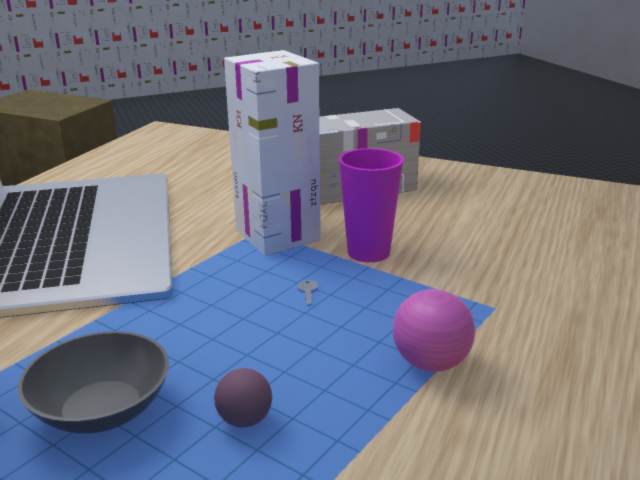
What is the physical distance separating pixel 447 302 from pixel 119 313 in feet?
1.02

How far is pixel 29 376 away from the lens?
532 millimetres

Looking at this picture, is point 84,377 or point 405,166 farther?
point 405,166

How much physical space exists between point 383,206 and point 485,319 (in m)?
0.15

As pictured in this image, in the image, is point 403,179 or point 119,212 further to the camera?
point 403,179

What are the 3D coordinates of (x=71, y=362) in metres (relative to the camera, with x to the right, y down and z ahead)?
(-0.199, 0.098, 0.566)

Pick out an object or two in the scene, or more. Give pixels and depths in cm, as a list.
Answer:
- laptop (84, 244): 77.0 cm
- box (274, 148): 72.3 cm

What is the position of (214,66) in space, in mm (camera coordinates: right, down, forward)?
(-572, -941, 3833)

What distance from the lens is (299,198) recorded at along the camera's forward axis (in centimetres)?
76.3

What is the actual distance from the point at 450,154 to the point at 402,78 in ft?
4.23

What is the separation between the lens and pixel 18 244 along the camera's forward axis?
30.44 inches

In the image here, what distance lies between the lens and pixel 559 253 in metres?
0.77

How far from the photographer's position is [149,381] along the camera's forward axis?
0.56 m

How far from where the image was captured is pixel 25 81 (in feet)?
11.43

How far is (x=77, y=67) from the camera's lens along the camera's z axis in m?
3.55

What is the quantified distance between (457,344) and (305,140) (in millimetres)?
292

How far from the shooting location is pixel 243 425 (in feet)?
1.67

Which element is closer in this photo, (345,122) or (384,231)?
(384,231)
